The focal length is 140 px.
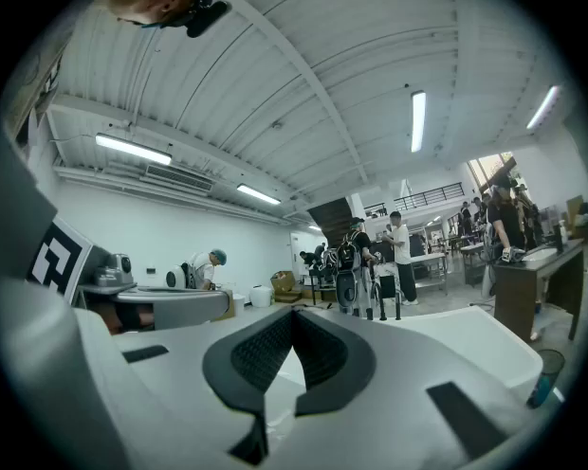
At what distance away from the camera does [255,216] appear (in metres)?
3.880

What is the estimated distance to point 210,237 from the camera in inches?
122.49

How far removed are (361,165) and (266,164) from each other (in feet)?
5.823

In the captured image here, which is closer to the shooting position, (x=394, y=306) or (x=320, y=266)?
(x=394, y=306)

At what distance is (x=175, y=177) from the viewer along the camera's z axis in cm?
198.9

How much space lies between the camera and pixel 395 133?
5.753 ft

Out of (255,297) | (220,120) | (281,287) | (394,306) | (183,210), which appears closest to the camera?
(220,120)

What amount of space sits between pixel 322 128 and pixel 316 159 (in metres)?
0.711

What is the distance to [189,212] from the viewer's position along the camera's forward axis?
9.105 ft

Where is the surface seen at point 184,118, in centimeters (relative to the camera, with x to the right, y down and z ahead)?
(-135.3, -144.0, 117.9)

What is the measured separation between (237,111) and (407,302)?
3.915m

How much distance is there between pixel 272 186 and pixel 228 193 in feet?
3.867

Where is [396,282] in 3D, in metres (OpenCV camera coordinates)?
(1.850, 0.865, 2.170)

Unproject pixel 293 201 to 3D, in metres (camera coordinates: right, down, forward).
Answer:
(-0.013, -0.980, 4.054)

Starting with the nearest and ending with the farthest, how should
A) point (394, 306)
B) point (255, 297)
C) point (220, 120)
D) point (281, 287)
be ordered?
point (220, 120), point (394, 306), point (255, 297), point (281, 287)

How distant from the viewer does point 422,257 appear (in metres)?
2.251

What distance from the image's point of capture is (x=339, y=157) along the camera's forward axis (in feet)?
7.971

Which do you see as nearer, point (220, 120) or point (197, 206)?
point (220, 120)

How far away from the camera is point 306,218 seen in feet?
17.652

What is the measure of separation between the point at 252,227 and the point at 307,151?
2.764m

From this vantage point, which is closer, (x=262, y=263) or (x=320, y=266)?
(x=320, y=266)

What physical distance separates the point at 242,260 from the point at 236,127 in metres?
3.100

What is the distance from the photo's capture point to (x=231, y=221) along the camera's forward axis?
144.01 inches
